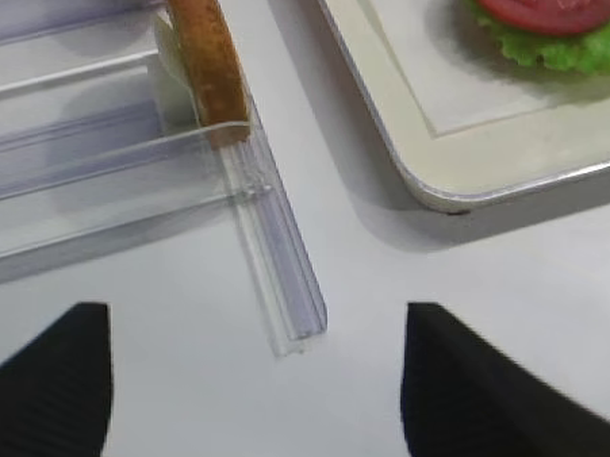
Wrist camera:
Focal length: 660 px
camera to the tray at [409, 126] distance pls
34 cm
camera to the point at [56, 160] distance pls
34 cm
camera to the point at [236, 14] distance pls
39 cm
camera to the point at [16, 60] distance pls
37 cm
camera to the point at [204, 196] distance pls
33 cm
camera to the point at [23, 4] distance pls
39 cm
